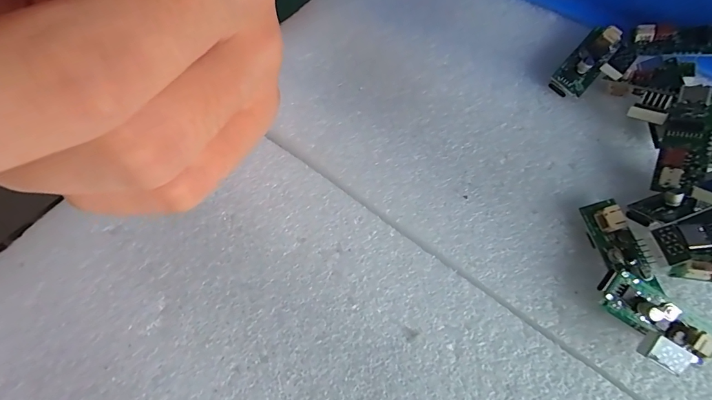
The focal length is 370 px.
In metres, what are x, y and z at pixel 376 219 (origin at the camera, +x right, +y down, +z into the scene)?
(0.007, 0.007, 0.127)

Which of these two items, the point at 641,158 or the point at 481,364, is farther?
the point at 641,158

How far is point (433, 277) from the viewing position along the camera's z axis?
122 mm

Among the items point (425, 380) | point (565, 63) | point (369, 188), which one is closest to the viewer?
point (425, 380)

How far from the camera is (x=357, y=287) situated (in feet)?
0.390

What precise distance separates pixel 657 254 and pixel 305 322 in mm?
114

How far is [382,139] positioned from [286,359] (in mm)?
84

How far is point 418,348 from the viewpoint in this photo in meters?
0.114

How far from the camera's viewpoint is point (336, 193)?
0.130 metres

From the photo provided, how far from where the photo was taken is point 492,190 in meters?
0.136

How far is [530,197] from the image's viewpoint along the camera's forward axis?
135 mm

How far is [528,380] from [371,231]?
0.066 m

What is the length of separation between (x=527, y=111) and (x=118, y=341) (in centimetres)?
16.6

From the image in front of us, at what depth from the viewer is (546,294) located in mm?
122

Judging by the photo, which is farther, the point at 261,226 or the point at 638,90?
the point at 638,90

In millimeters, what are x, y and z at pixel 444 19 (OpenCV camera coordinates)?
(41, -83, 170)

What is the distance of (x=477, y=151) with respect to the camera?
142 millimetres

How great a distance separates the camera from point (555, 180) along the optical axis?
13.8 cm

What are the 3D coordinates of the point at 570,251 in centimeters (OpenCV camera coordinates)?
(7.5, 1.8, 12.9)

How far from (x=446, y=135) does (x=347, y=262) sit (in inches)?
2.51

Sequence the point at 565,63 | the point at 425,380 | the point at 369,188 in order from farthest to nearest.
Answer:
1. the point at 565,63
2. the point at 369,188
3. the point at 425,380

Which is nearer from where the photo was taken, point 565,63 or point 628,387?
point 628,387

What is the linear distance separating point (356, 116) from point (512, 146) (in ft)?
0.204
